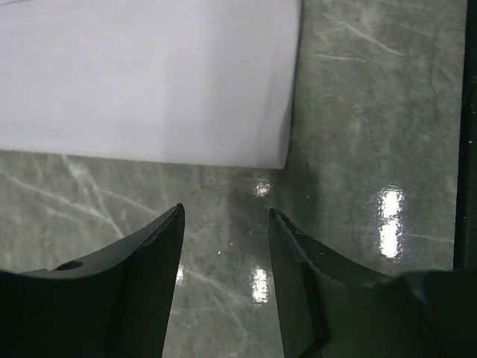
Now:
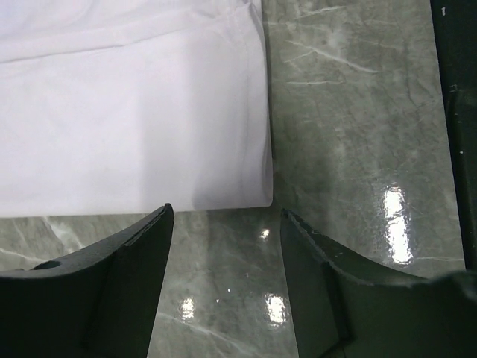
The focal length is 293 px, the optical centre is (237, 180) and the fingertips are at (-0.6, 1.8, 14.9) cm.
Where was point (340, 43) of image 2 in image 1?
[372, 22]
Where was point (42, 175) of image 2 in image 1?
[66, 115]
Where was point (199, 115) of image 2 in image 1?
[225, 77]
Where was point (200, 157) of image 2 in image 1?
[221, 117]
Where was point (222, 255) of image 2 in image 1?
[229, 211]
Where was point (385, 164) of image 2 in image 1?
[396, 144]
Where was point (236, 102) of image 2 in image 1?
[263, 69]
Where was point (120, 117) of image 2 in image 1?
[148, 69]
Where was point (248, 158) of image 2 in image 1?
[267, 124]
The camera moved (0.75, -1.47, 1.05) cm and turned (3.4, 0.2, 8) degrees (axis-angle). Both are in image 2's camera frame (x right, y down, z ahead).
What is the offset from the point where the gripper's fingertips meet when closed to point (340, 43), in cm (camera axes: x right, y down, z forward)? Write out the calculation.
Match in image 1: (372, 22)
Lens distortion: small, but the shift is too small to rely on once the turn is undone
Estimated depth ≈ 16.6 cm
Right of the camera ≈ 5.9 cm
Down from the camera ≈ -7.9 cm
From the fingertips = (right, down, depth) − fingertips = (5.9, -7.9, 16.6) − (-0.6, 1.8, 14.9) = (6.5, -9.7, 1.7) cm
Would the fingertips close on that exact spot? no
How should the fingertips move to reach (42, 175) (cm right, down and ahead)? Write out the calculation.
Match in image 1: (66, 115)
Lens distortion: small
Without the rotation = (66, 115) rotated by (-3.4, -0.2, -8) degrees = (60, 157)
Disparity in x = 60 − 42 = 18 px
Pixels from centre = 60 − 237 = -177 px
Depth = (focal length × move right − pixels from centre × move ahead) ÷ disparity = (293 × 0.75 − (-177) × 1.05) ÷ 18 = (219.75 − (-185.85)) ÷ 18 = 405.6 ÷ 18 = 22.5 cm
Right of the camera ≈ -15.1 cm
Down from the camera ≈ -0.4 cm
From the fingertips = (right, down, depth) − fingertips = (-15.1, -0.4, 22.5) − (-0.6, 1.8, 14.9) = (-14.5, -2.2, 7.6) cm
Would the fingertips close on that exact spot? no
